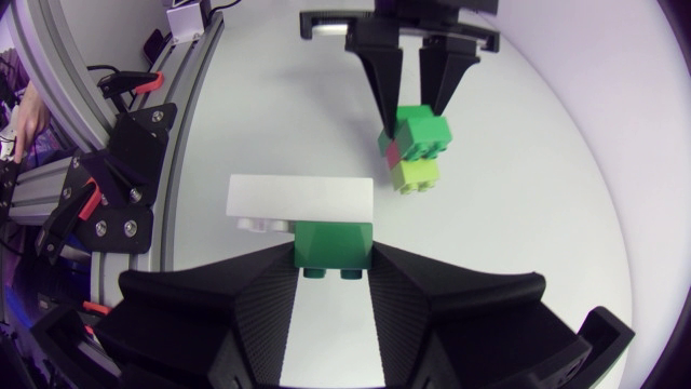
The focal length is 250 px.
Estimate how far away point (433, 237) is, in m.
0.224
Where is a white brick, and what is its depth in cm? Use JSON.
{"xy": [300, 197], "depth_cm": 10.5}
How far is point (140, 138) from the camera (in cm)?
15.4
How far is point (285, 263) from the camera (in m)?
0.084
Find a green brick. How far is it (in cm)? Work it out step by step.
Pixel: (336, 240)
Edge pixels: (332, 268), (333, 222)
Span in the image = √((333 - 332)² + (268 - 222)²) = 46 px
Actual span ≈ 1.9 cm
Depth = focal length × actual span / span in the image = 250 × 1.9 / 46 = 10.3 cm
